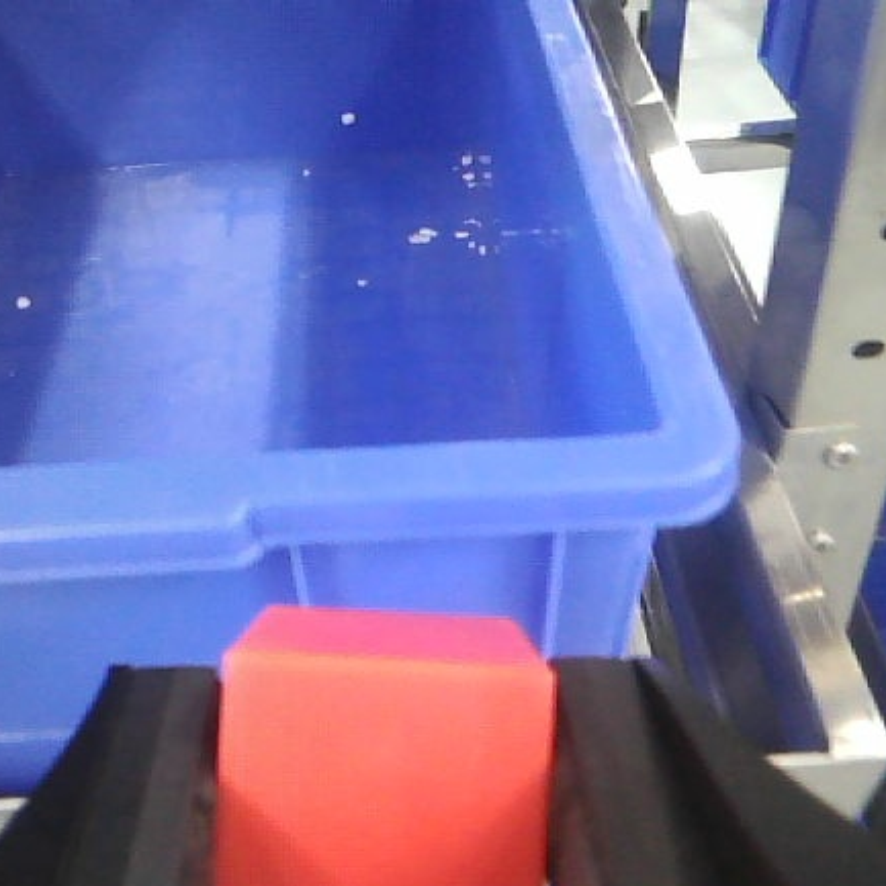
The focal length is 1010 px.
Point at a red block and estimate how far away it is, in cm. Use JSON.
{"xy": [387, 741], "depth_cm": 9.8}
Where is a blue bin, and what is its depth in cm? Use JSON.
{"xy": [150, 322], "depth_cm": 55.7}
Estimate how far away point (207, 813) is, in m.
0.094
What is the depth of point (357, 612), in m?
0.120
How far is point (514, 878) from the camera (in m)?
0.101
